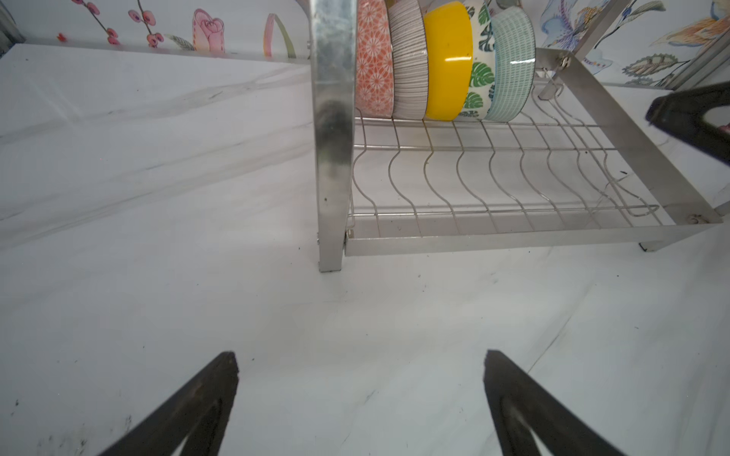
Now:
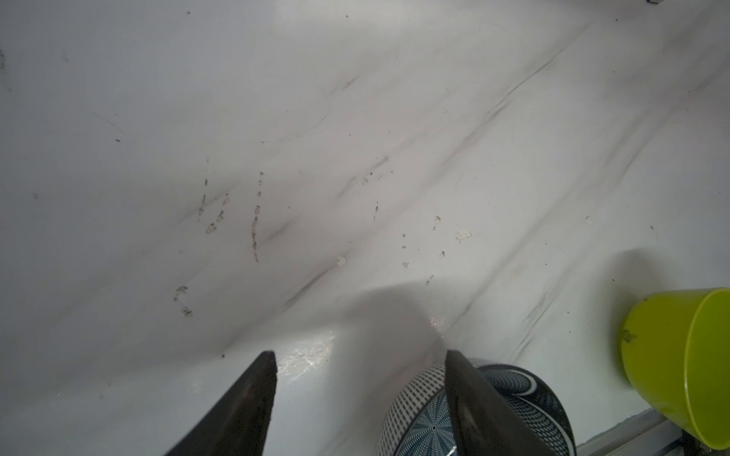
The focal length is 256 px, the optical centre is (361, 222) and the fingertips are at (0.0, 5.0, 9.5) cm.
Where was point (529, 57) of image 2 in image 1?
[537, 334]
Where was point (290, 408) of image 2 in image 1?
out of view
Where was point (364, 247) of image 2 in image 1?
out of view
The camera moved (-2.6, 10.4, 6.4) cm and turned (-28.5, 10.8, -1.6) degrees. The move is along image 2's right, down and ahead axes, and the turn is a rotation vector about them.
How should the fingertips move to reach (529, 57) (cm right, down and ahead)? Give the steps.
Same point in image 1: (537, 334)
Lens distortion: small, but non-square pixels can throw off triangulation
Depth ≈ 21.2 cm
Right of the camera ≈ 14.0 cm
Down from the camera ≈ -12.9 cm
From the fingertips = (right, down, depth) - fingertips = (14.0, -12.9, 21.2) - (0.0, 5.0, 9.5) = (14.0, -17.9, 11.7) cm
Would the fingertips close on that exact spot? no
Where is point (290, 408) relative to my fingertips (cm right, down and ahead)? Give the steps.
Same point in image 1: out of view, so can't triangulate
Depth ≈ 14.6 cm
Right of the camera ≈ -4.1 cm
Down from the camera ≈ 10.0 cm
From the fingertips = (right, down, depth) - fingertips = (-4.1, 10.0, 14.6) - (0.0, 5.0, 9.5) = (-4.1, 5.0, 5.1) cm
Would the fingertips close on that exact spot? no
